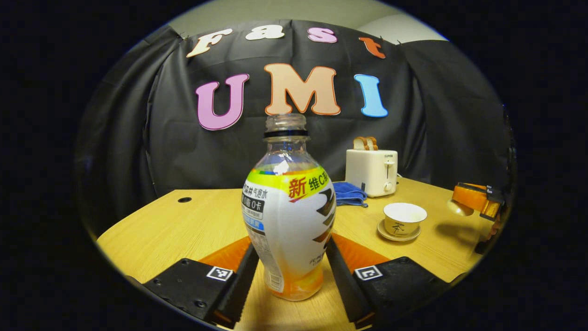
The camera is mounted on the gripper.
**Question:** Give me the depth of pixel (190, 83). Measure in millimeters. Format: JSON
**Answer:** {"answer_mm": 582}

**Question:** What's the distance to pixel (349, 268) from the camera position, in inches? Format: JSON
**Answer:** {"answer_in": 2.9}

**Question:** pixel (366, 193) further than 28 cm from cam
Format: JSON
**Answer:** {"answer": true}

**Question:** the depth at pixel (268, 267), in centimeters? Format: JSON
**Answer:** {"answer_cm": 10.1}

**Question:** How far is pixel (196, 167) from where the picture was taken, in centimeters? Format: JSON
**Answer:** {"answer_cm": 64.8}

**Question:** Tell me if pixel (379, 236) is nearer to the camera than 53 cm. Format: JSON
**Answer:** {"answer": true}

